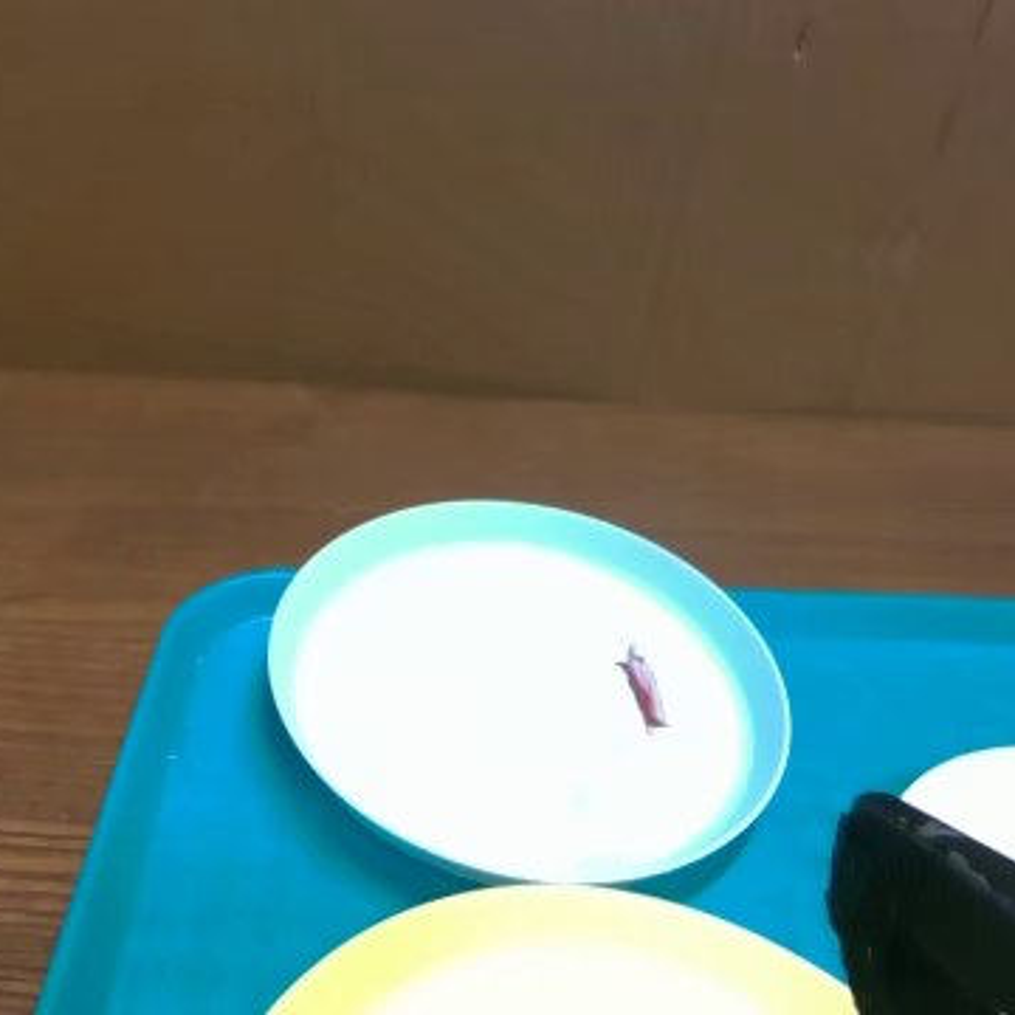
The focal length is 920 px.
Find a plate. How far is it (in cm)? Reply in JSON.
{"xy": [528, 678], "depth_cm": 35.3}
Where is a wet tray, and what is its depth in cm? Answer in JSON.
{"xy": [238, 875], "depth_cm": 28.0}
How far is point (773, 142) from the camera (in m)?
0.527
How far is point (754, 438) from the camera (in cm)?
57.4
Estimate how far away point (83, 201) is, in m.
0.582
